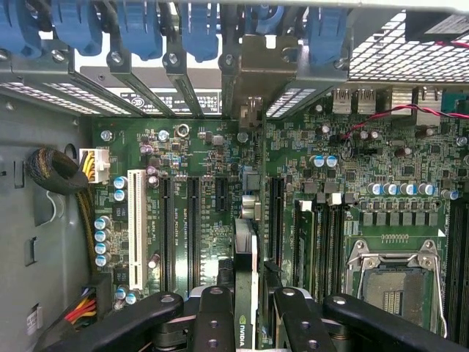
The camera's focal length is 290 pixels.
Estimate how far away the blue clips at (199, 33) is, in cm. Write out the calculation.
Physical span ≈ 1.1 cm
Edges: (181, 33), (216, 33)
Apparent span = 216 - 181 = 35 px
Depth = focal length · physical span / apparent span = 290 · 1.1 / 35 = 9.1 cm
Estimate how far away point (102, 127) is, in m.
0.210
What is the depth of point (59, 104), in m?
0.160
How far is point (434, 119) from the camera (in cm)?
19.1
